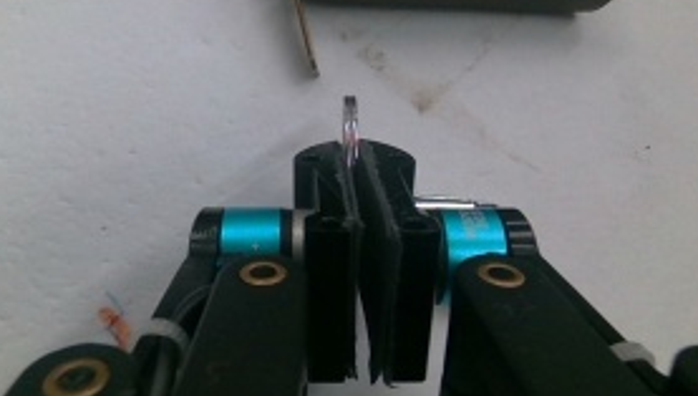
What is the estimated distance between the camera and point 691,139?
0.173 m

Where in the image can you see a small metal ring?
[349,119]

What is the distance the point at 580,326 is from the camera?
0.213 feet

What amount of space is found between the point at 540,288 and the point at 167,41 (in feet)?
0.320

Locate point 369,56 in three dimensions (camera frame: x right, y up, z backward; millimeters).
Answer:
(5, 37, -144)

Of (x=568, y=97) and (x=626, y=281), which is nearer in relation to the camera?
(x=626, y=281)

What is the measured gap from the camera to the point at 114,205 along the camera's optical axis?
0.340ft

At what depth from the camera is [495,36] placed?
0.163 meters

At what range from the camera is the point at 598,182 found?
15.2 centimetres

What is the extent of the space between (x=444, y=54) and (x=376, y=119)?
0.034 m

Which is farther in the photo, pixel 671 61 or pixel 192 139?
pixel 671 61

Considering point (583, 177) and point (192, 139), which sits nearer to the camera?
point (192, 139)

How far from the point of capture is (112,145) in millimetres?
109

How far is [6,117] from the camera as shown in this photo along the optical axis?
0.103 meters

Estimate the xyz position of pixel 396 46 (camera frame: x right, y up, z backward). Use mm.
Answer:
(13, 41, -148)

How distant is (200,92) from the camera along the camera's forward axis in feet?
0.398

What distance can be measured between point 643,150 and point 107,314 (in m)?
0.149

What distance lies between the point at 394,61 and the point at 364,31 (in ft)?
0.039
